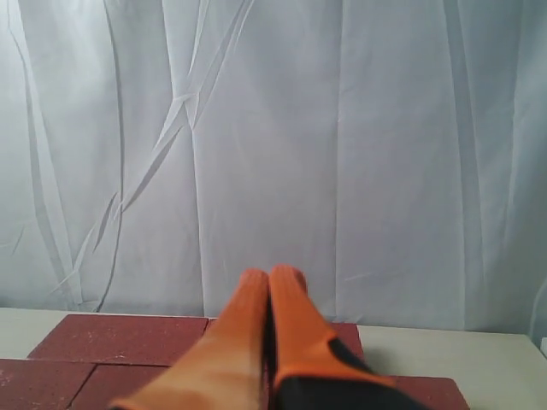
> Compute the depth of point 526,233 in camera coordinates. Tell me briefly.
69 centimetres.
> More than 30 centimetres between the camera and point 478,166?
yes
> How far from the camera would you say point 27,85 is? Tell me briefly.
Roughly 73 centimetres from the viewpoint.
